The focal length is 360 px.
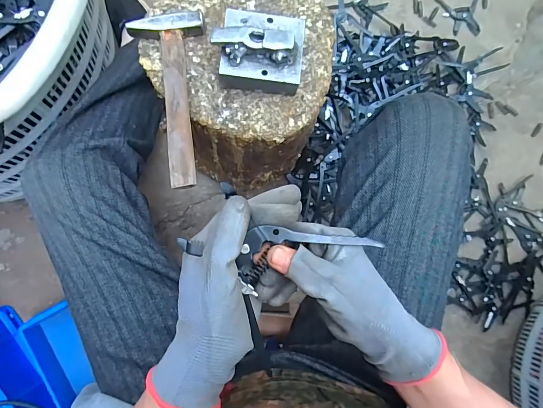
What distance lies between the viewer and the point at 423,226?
1.194 feet

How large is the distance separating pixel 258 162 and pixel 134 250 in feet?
0.789

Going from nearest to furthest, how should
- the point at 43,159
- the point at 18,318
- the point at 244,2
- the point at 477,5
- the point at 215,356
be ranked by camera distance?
1. the point at 215,356
2. the point at 43,159
3. the point at 244,2
4. the point at 18,318
5. the point at 477,5

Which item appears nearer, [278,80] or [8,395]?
[278,80]

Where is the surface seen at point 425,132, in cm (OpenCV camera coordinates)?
(15.2, -7.1, 36.3)

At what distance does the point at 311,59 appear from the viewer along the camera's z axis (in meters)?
0.453

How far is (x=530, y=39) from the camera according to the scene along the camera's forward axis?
0.840 metres

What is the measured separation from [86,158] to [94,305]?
7.09 inches

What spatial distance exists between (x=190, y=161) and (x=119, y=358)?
23.1cm

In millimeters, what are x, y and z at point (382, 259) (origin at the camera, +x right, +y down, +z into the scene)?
(116, 59, 377)

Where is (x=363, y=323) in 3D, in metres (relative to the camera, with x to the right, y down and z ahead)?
(0.064, 0.084, 0.250)

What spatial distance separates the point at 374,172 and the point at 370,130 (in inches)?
2.01

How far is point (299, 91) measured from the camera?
0.444 meters

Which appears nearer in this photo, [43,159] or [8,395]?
[43,159]

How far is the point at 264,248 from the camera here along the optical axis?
0.265 metres

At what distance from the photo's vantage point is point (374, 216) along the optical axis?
0.380 m

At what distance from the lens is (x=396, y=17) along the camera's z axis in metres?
0.830

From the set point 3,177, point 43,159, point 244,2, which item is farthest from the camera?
point 3,177

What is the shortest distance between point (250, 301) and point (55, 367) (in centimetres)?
64.0

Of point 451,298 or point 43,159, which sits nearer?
point 43,159

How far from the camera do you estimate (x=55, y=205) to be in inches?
15.59

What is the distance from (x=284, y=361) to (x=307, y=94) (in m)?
0.315

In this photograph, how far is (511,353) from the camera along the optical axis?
0.735 metres
